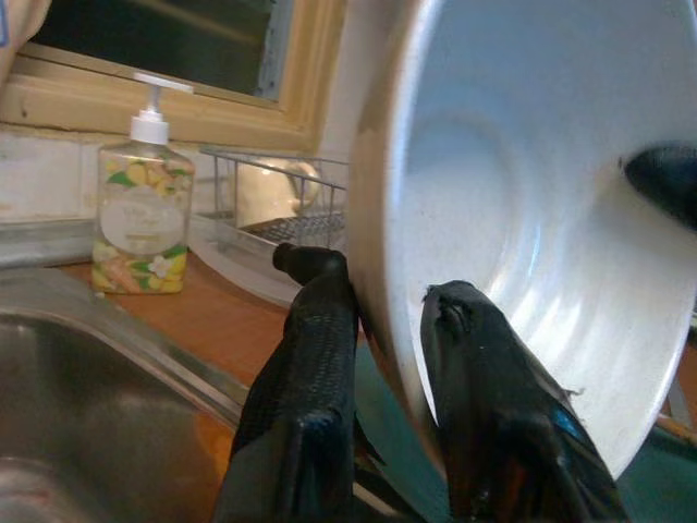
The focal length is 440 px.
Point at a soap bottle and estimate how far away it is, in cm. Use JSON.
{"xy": [146, 180], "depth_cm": 35.4}
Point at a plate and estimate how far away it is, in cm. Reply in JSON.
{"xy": [509, 108], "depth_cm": 14.0}
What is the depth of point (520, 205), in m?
0.162
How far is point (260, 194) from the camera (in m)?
0.498
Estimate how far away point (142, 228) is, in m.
0.363
